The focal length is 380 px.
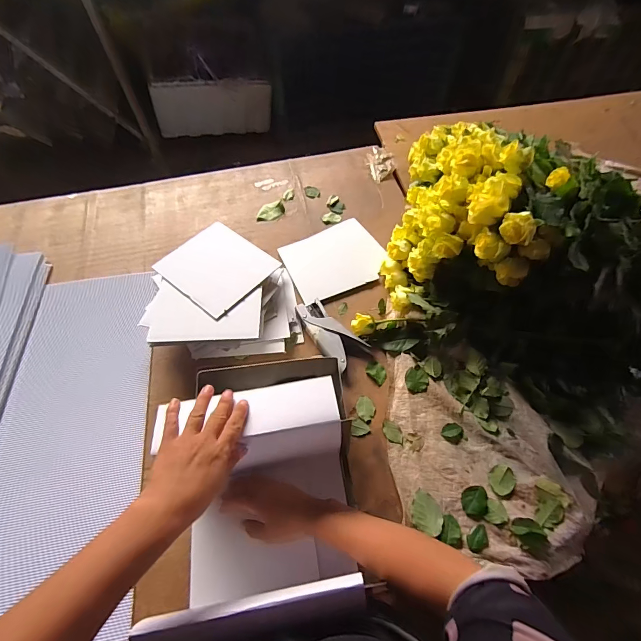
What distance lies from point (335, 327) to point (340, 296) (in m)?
0.09

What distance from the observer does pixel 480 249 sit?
20.70 inches

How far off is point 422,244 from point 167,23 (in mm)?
1825

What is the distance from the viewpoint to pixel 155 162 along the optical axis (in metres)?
2.14

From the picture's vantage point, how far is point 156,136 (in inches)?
79.11

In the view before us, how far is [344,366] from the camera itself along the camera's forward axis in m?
0.63

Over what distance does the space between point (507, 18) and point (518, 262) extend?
7.310 feet

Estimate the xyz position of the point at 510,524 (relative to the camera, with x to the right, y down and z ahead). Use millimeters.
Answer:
(258, 277, 489)

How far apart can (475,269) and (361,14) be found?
1.94m

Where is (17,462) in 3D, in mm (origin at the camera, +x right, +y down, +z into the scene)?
(-479, 227, 604)

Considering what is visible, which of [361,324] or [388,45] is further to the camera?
[388,45]

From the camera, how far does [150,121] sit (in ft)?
6.40

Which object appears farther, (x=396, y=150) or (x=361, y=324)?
(x=396, y=150)

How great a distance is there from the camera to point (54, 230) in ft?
2.83

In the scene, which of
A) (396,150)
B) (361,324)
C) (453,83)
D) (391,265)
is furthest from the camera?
(453,83)

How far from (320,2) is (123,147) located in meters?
1.20

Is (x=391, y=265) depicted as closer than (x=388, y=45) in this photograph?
Yes

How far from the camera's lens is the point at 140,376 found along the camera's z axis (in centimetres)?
74.7

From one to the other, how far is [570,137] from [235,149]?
1801 millimetres

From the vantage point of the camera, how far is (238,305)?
64.4cm

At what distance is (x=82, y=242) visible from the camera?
2.726ft

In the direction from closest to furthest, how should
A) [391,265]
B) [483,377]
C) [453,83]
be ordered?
[483,377] < [391,265] < [453,83]

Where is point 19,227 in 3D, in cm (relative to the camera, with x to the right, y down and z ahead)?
(-66.8, -20.6, 87.0)
